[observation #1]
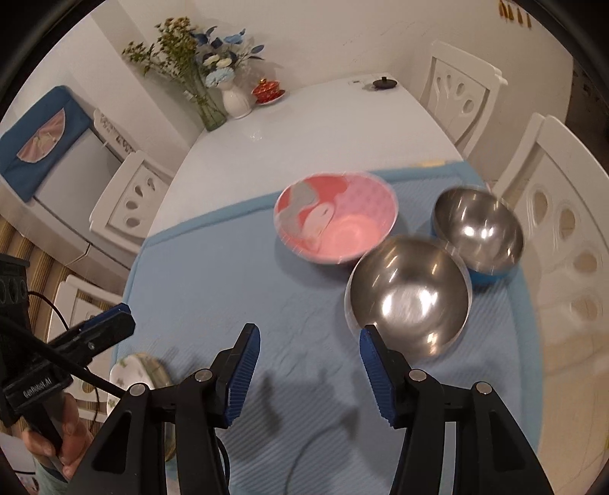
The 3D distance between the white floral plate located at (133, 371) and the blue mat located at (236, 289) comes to 24.3 cm.
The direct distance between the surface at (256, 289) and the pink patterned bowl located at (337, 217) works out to 15.3 cm.
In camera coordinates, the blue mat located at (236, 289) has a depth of 33.5 cm.
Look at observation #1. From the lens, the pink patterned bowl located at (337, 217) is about 32.5 cm away.
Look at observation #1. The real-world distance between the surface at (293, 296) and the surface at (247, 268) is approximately 9.2 cm.
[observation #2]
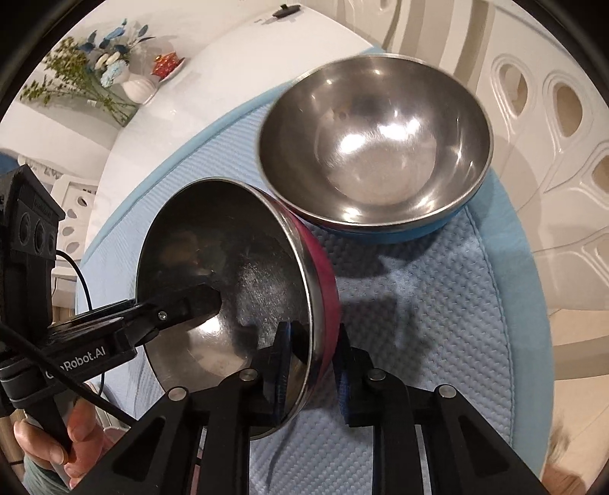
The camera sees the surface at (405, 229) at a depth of 7.8 cm.
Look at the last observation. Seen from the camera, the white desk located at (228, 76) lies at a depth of 28.4 cm.
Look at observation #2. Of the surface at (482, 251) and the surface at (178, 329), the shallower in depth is the surface at (482, 251).
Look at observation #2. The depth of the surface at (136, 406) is 21.1 cm.
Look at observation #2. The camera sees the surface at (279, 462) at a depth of 13.3 cm.
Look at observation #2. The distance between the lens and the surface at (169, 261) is 12.4 cm.
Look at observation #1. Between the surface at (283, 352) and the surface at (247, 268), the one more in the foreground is the surface at (283, 352).
